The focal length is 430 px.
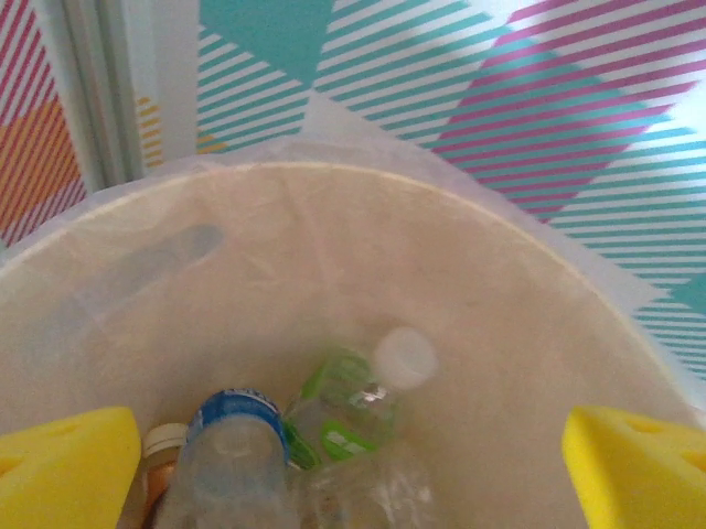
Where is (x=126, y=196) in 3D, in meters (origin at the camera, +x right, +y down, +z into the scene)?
(-0.073, -0.023, 0.142)

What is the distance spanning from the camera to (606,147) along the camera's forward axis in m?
0.23

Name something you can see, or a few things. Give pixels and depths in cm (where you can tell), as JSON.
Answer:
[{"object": "green-label bottle", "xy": [359, 401], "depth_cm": 27.8}, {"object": "blue-label bottle", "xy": [236, 424]}]

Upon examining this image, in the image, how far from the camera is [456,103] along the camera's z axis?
24.7 centimetres

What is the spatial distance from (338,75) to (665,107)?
0.17m

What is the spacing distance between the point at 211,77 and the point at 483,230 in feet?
0.76

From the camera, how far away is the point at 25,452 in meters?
0.07

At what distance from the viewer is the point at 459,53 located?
0.23 metres

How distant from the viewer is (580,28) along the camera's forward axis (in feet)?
0.65

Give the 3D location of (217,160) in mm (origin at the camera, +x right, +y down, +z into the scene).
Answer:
(-48, -39, 161)

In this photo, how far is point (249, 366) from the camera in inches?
10.56

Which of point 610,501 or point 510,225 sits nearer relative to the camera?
point 610,501

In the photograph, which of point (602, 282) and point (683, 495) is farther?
point (602, 282)

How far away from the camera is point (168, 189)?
15.0 centimetres

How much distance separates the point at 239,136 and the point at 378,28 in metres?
0.15

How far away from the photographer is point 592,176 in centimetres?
24.2

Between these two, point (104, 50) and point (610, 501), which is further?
point (104, 50)

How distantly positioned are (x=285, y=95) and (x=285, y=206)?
14.3 cm
